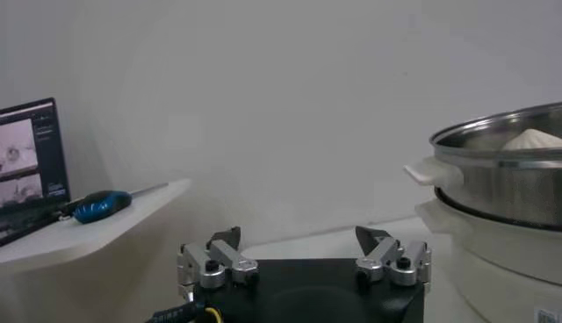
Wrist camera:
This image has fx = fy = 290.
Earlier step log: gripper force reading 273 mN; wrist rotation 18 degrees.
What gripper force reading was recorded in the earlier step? The recorded gripper force reading was 273 mN.
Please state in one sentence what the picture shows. The picture shows a black and grey gripper facing a pale wall, with a screen and a blue-and-black handled tool on a white surface at the left and a steamer at the right.
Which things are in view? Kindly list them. Gripper, screen, blue-and-black handled tool, white surface, steamer, pale dough-like item, wall.
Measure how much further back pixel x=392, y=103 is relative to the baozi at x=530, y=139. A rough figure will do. 26cm
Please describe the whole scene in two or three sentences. A gripper with two grey and black fingers occupies the lower centre of the view, in front of a plain pale wall. On the left, a white surface holds a lit screen and a tool with a blue and black handle. On the right stands a metal steamer with a white handle, resting on a white base and containing a pale, dough-like item.
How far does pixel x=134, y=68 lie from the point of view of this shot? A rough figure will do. 70cm
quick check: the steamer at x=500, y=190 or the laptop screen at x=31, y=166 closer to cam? the steamer
